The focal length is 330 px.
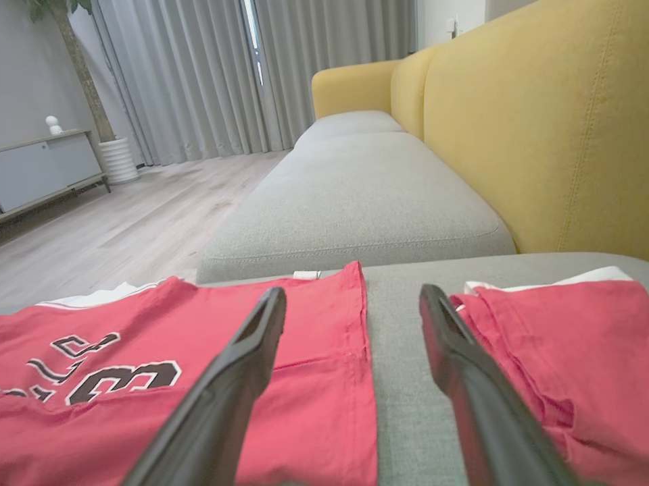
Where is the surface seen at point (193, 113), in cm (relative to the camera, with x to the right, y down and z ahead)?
(-133.5, -132.2, 358.7)

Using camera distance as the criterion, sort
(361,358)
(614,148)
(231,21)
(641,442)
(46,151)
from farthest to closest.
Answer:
(231,21)
(46,151)
(614,148)
(361,358)
(641,442)

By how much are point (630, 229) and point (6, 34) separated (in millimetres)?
3663

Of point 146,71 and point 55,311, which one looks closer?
point 55,311

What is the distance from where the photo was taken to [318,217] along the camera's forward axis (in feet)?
1.982

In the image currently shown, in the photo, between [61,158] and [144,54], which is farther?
[144,54]

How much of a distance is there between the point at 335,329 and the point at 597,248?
42.8cm

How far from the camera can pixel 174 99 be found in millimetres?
3553

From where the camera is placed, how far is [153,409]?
218 millimetres

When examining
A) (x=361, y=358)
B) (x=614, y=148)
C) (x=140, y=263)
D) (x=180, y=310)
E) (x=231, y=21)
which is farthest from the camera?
(x=231, y=21)

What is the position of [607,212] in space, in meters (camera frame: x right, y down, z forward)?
(0.388, -0.043, 0.428)

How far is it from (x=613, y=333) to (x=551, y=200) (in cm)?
34.4

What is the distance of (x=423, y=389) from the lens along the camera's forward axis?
8.19 inches

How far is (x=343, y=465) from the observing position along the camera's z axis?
170 mm

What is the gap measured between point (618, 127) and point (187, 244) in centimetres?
155.2

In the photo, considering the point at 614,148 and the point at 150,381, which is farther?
the point at 614,148

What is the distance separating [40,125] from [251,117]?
1.719m

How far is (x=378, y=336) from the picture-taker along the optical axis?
26.3 centimetres

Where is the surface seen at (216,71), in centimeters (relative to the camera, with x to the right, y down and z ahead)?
(-104.0, -166.4, 341.9)

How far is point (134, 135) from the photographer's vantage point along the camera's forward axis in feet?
12.185

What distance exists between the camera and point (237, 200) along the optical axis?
2.132 m

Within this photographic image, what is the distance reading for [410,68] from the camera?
1707mm

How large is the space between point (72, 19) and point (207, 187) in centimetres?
214.1
